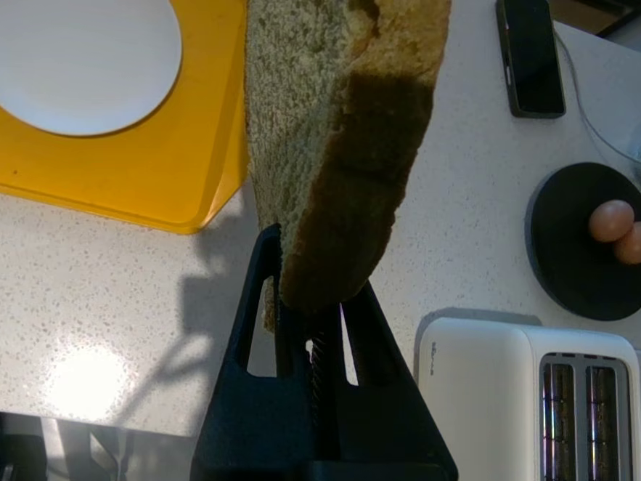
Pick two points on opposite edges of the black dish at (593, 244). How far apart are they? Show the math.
Actual span ≈ 19.0 cm
Endpoints: (577, 163), (608, 320)
Span in the image = sqrt((608 - 577)^2 + (320 - 163)^2) = 160 px
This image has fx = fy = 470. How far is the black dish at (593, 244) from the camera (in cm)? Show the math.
Depth = focal length * actual span / span in the image = 470 * 19.0 / 160 = 55.8 cm
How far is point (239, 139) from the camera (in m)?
0.456
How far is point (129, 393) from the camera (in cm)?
44.0
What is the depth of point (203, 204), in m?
0.463
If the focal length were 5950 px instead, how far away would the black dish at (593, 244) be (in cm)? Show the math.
Depth = focal length * actual span / span in the image = 5950 * 19.0 / 160 = 706.6 cm
